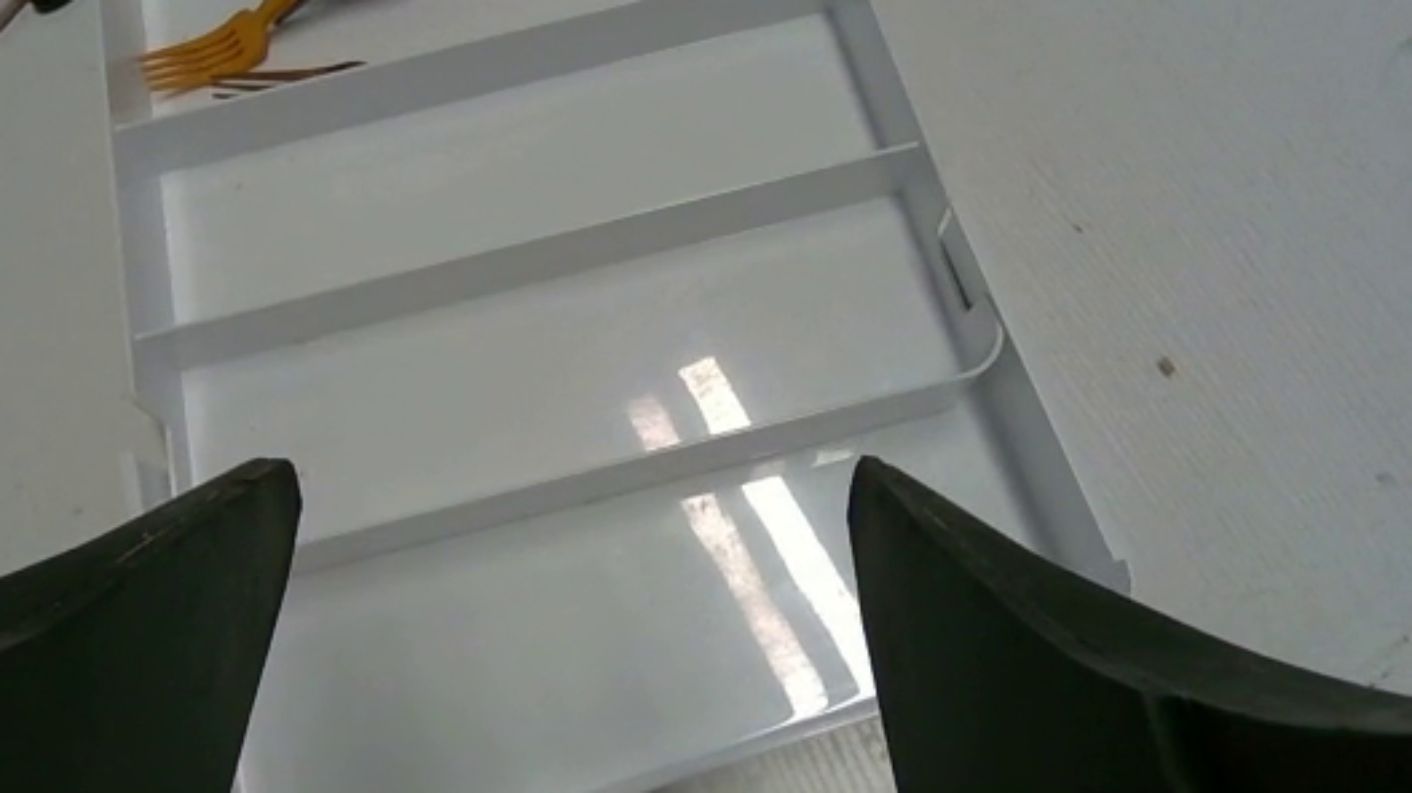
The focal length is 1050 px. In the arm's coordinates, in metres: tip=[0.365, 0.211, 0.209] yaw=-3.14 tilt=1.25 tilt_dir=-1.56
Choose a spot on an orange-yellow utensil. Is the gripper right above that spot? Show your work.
Orange-yellow utensil: at (234, 46)
Spot straight below the gripper: (616, 641)
Gap right in the image ≈ -0.148 m
Gap up in the image ≈ 0.220 m
Image right, in the arm's axes = (cos(yaw), sin(yaw)) = (cos(-3.14), sin(-3.14)) = (-1.000, -0.002)
Image up, in the arm's axes = (-sin(yaw), cos(yaw)) = (0.002, -1.000)
Move = gap right × image right + gap up × image up = -0.148 × (-1.000, -0.002) + 0.220 × (0.002, -1.000) = (0.148, -0.220) m
Goal = tip + move = (0.365, 0.211) + (0.148, -0.220) = (0.513, -0.009) m
Distance to move = √(0.148² + (-0.220)²) = 0.265 m
Lined up (within 0.02 m)? 0.265 ≥ 0.02, so no
